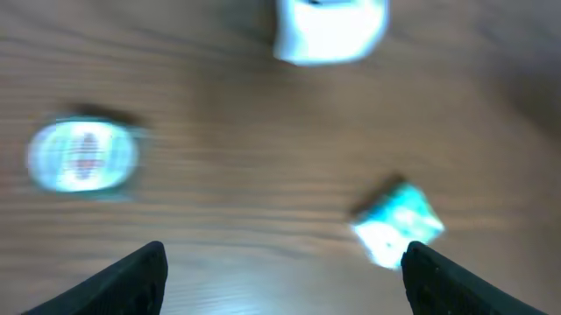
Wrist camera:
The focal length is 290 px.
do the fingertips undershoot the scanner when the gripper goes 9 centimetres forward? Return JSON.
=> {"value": true}
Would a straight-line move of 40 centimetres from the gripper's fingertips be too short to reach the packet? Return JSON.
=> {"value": false}
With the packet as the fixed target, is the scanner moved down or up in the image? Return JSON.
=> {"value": "down"}
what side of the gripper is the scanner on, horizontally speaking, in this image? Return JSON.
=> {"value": "right"}
